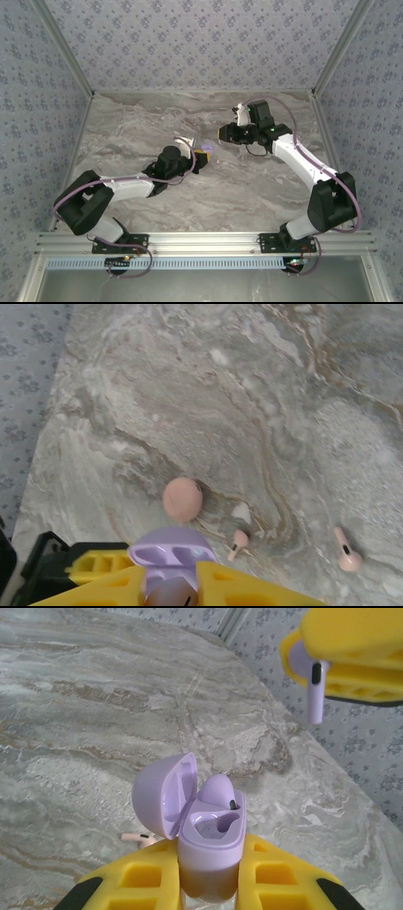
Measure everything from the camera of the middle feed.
Is the round pink case @ <182, 498> right of the gripper or left of it?
Right
The round pink case @ <182, 498> — how far ahead of the fingertips along the approach axis? Roughly is fine.
21 centimetres
